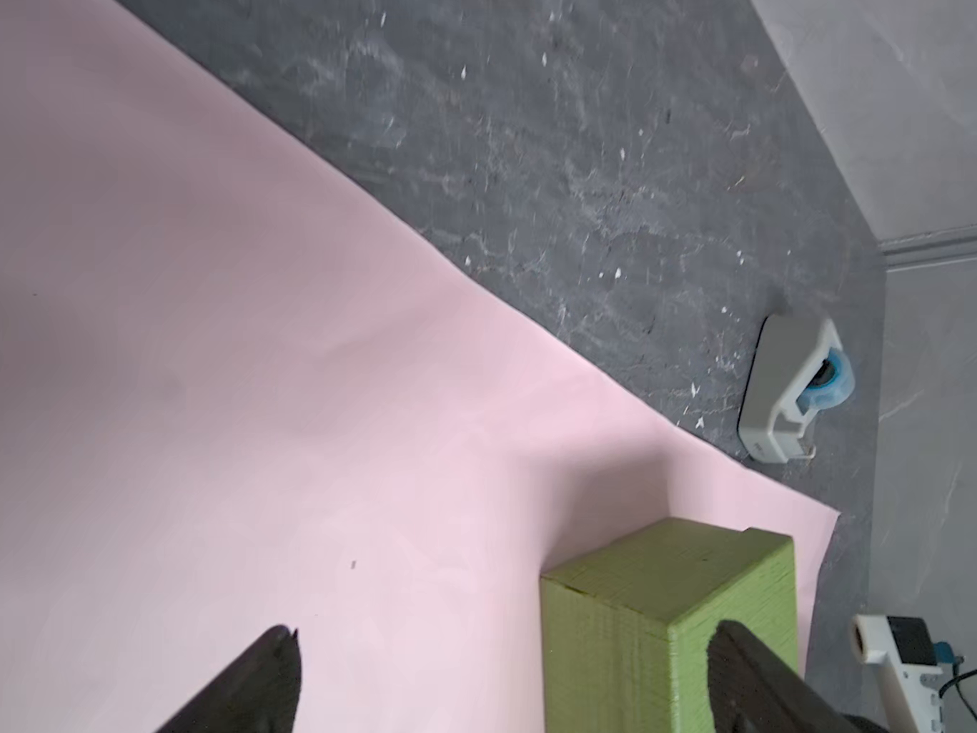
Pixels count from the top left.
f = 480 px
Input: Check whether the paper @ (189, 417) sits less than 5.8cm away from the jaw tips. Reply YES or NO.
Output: NO
